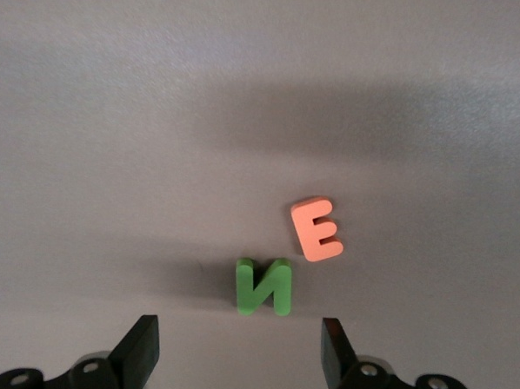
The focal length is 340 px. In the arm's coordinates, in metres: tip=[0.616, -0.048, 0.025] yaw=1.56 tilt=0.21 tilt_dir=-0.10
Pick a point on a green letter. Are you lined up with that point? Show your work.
Green letter: pixel (274, 283)
Spot straight below the gripper: (243, 308)
Error right in the image ≈ 0.018 m
Error up in the image ≈ 0.016 m
Image right, in the arm's axes = (cos(yaw), sin(yaw)) = (cos(1.56), sin(1.56)) = (0.011, 1.000)
Image up, in the arm's axes = (-sin(yaw), cos(yaw)) = (-1.000, 0.011)
Move = error right × image right + error up × image up = 0.018 × (0.011, 1.000) + 0.016 × (-1.000, 0.011) = (-0.016, 0.018) m
New position = tip + move = (0.616, -0.048) + (-0.016, 0.018) = (0.600, -0.030) m
Distance to move = √((-0.016)² + 0.018²) = 0.024 m
Lined up (within 0.02 m)? 0.024 ≥ 0.02, so no
